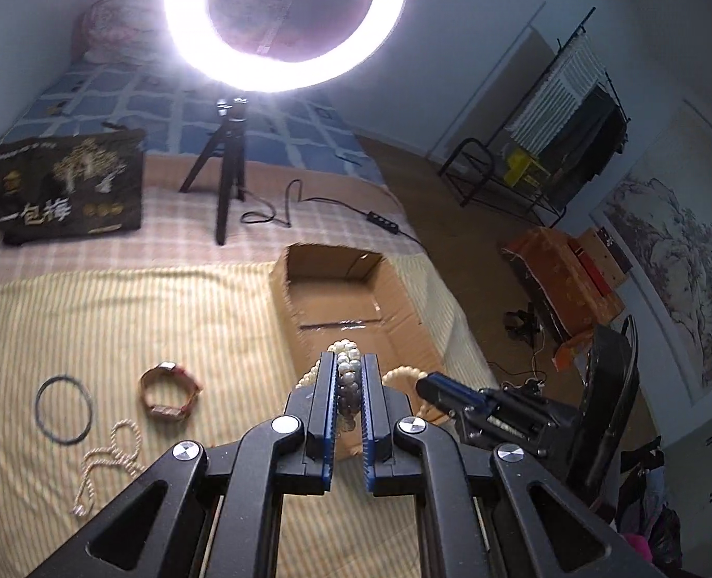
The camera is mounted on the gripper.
which is deeper the brown leather-strap wristwatch @ <170, 390> or the open brown cardboard box @ <288, 312>
open brown cardboard box
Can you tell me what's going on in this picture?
A robot gripper holds pale beads over a cardboard box on a striped cloth, with jewellery lying nearby and a bright ring light behind.
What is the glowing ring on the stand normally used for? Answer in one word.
Lighting
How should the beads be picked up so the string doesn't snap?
Gently, without pulling hard
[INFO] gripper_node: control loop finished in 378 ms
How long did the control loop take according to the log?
378 ms
